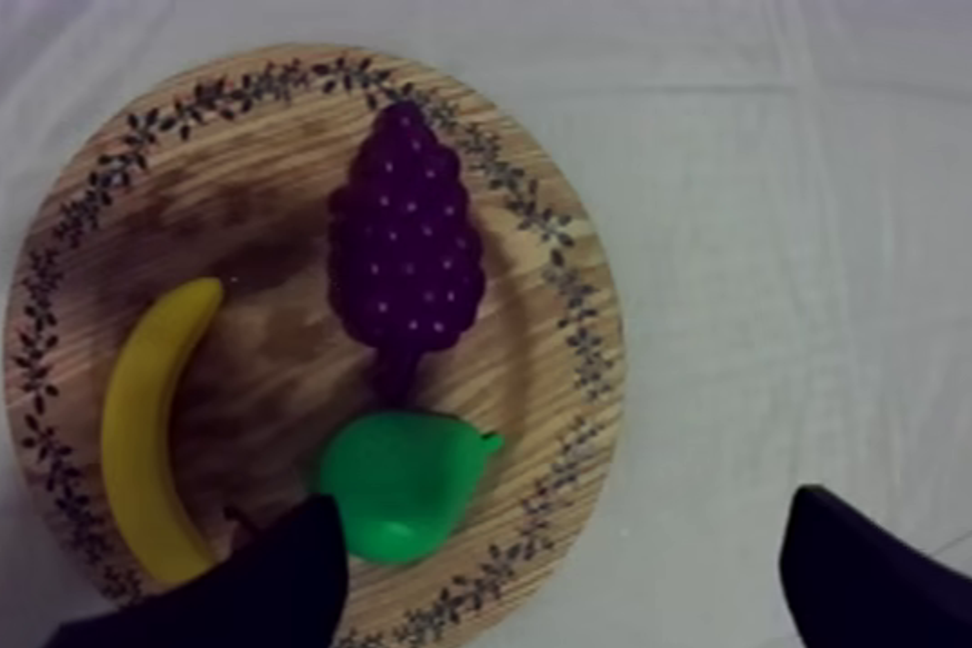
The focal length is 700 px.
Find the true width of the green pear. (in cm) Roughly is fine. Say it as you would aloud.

seven centimetres

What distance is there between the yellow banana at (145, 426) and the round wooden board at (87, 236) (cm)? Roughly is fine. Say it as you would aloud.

ten centimetres

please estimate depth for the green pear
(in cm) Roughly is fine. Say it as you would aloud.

thirty-one centimetres

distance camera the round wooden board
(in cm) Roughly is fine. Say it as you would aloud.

twenty-nine centimetres

